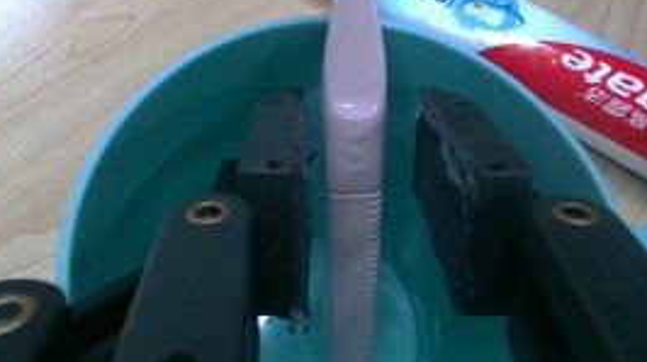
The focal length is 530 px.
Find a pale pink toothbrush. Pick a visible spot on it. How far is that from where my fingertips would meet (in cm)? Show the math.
Where the fingertips would meet: pixel (375, 150), depth ≈ 11.2 cm
Pale pink toothbrush: pixel (356, 93), depth ≈ 8.9 cm
Forward = object depth - fingertip depth = 8.9 - 11.2 = -2.3 cm
Right of the fingertips ≈ -0.5 cm
Down from the fingertips ≈ -1.0 cm
Straight-line distance = √(forward² + right² + down²) = √((-2.3)² + (-0.5)² + (-1.0)²) = 2.6 cm
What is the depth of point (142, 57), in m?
0.21
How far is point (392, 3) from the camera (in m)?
0.22
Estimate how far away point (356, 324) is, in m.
0.10
